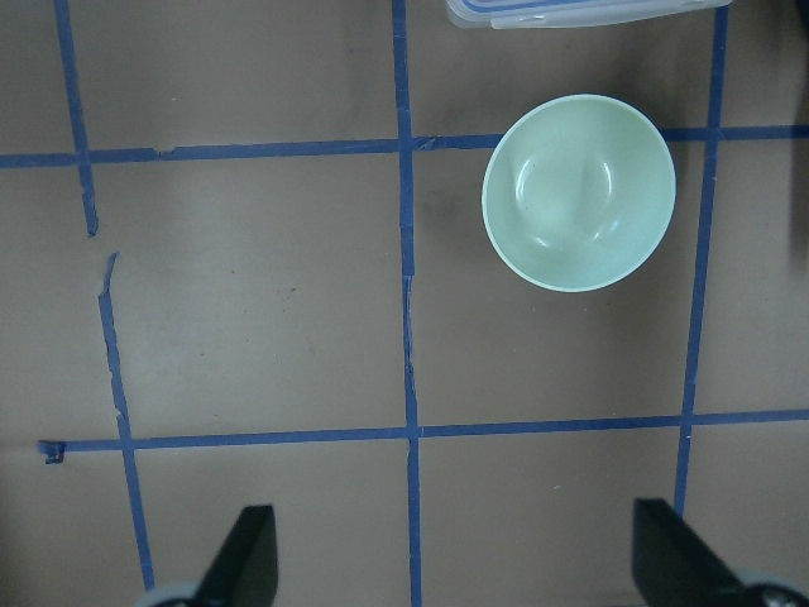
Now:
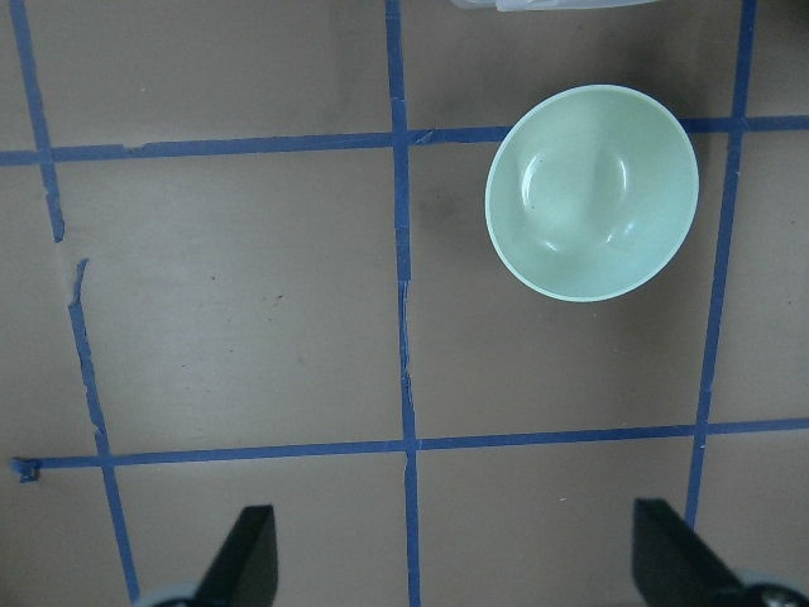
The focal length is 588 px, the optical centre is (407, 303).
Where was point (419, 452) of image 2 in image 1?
[421, 439]
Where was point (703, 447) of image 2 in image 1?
[689, 437]
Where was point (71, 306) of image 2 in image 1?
[100, 296]
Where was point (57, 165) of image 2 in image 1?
[93, 166]
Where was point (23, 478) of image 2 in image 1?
[48, 460]
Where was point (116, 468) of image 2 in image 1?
[136, 452]
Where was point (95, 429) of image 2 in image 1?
[118, 413]
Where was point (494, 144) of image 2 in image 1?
[490, 150]
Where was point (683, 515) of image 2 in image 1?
[674, 507]
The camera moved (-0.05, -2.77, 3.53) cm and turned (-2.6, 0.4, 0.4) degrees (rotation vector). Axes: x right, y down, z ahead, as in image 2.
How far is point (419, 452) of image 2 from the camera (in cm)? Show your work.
Same point in image 1: (421, 439)
Lens distortion: small
Without the rotation = (421, 439) rotated by (2.6, -0.4, -0.4) degrees = (418, 411)
Parallax in y = 411 − 452 = -41 px
Pixels from centre = 411 − 303 = 108 px
Depth = (focal length × move down − pixels from centre × move ahead) / parallax = (588 × (-2.77) − 108 × 3.53) / (-41) = (-1628.76 − 381.24) / (-41) = -2010 / (-41) = 49.0 cm
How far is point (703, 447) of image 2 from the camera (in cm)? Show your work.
Same point in image 1: (689, 437)
Lens distortion: small
Without the rotation = (689, 437) rotated by (2.6, -0.4, -0.4) degrees = (682, 407)
Parallax in y = 407 − 447 = -40 px
Pixels from centre = 407 − 303 = 104 px
Depth = (focal length × move down − pixels from centre × move ahead) / parallax = (588 × (-2.77) − 104 × 3.53) / (-40) = (-1628.76 − 367.12) / (-40) = -1995.88 / (-40) = 49.9 cm
